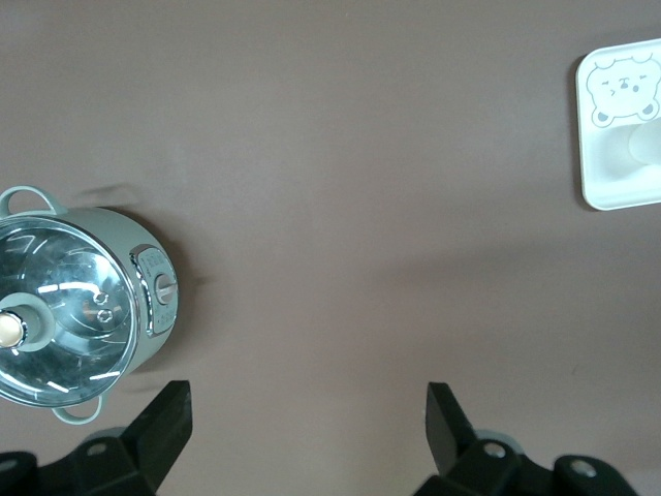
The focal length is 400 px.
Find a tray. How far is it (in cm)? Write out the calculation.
Position in the image: (604, 182)
Endpoints: (617, 45), (617, 209)
Span in the image = 209 − 45 = 164 px
Actual span ≈ 22.4 cm
Depth = focal length × actual span ÷ span in the image = 400 × 22.4 ÷ 164 = 54.6 cm
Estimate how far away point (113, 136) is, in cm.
57.9
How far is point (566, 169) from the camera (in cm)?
57.5
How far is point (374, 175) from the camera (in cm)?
58.1
